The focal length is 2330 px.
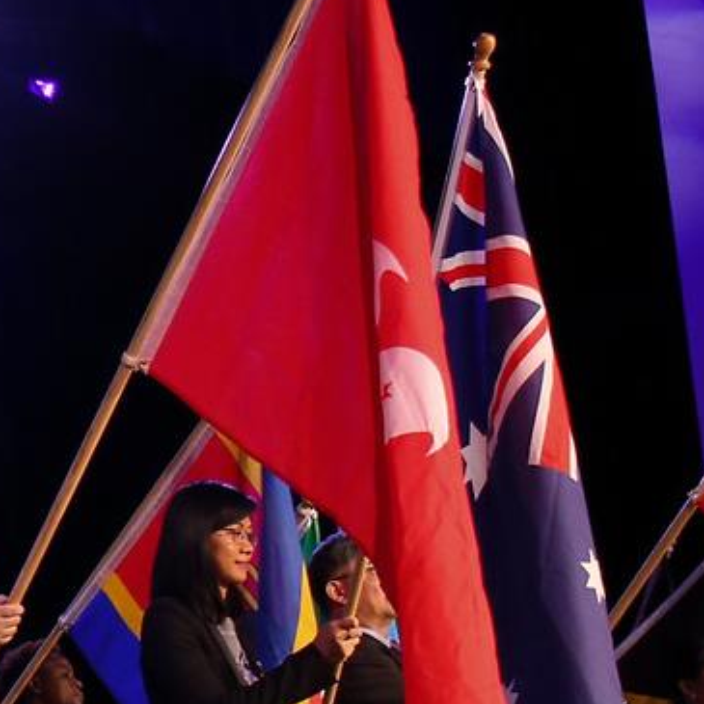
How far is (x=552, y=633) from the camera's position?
439cm

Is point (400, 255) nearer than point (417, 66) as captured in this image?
Yes

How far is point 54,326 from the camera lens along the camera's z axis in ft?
29.2

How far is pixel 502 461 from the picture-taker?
4.65 meters

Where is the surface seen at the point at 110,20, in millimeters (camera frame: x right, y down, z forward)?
(-878, -1207, 8511)

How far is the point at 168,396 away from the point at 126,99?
45.8 inches

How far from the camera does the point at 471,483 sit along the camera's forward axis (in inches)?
184

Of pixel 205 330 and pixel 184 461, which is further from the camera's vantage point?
pixel 184 461

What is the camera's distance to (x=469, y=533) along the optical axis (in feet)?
12.8

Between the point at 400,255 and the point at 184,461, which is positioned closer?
the point at 400,255

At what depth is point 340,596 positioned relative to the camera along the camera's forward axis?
4.87m

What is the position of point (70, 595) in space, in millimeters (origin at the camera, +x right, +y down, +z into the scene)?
(-1086, 937, 8930)

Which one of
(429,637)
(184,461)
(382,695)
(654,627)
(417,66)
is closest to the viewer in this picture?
(429,637)

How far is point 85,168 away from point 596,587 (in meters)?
4.93

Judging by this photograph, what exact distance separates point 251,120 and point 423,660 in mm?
1044

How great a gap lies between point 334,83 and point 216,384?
0.64 metres

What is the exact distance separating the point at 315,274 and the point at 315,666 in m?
0.70

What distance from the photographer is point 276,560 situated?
5.09 m

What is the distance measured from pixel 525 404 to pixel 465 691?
1.01 m

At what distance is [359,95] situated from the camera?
4.27m

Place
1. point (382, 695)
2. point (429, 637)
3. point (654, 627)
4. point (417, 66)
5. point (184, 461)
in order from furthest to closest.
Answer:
1. point (417, 66)
2. point (654, 627)
3. point (184, 461)
4. point (382, 695)
5. point (429, 637)

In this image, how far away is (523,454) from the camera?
15.2ft

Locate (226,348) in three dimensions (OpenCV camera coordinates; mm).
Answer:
(-218, -7, 4050)
